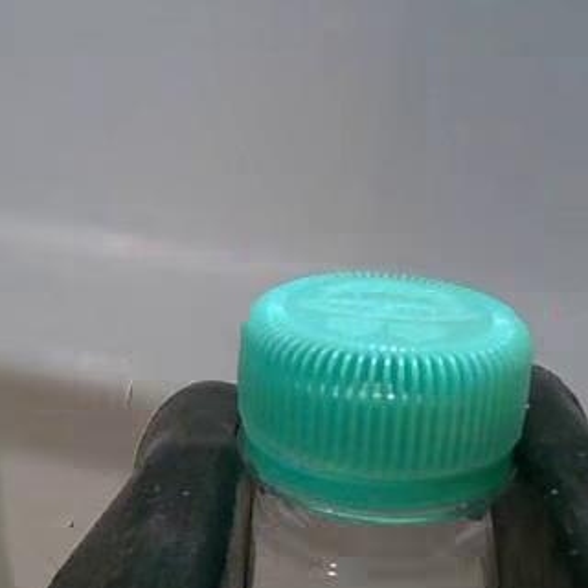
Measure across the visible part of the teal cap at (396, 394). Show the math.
Real size: about 3.0 cm
Opposite edges: (237, 381), (526, 406)
Size in pixels = sqrt((526 - 237)^2 + (406 - 381)^2) = 290 px
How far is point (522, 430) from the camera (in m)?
0.08
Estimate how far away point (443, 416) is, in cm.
6.9
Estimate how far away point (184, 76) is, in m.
0.20
